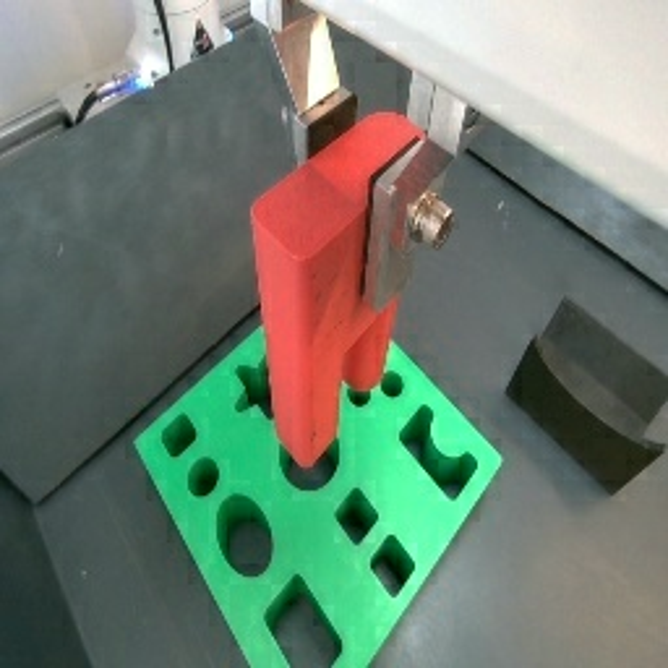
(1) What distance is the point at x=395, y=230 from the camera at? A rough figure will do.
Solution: Roughly 122 millimetres.
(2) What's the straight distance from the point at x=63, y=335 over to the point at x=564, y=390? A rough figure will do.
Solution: That's roughly 469 millimetres.
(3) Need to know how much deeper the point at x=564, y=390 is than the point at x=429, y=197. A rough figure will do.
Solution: by 258 millimetres
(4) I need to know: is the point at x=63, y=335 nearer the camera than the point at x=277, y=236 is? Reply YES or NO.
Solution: NO
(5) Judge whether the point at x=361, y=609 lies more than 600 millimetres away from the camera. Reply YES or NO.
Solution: NO
